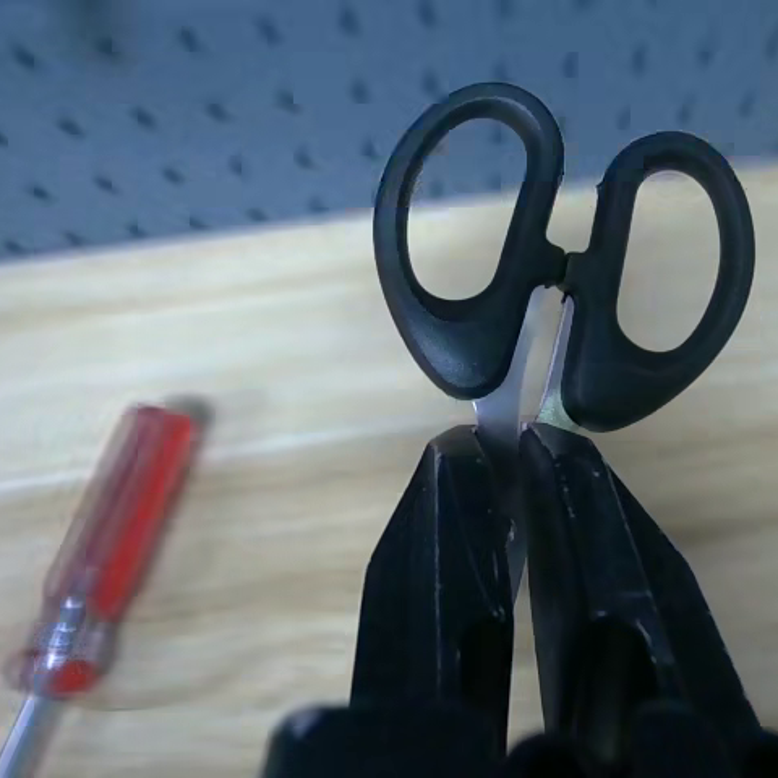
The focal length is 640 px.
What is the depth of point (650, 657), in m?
0.061
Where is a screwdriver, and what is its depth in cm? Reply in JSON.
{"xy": [83, 652], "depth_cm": 17.0}
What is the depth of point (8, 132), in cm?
20.7
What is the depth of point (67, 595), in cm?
17.2
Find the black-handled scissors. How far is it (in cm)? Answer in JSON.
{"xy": [461, 341], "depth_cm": 9.6}
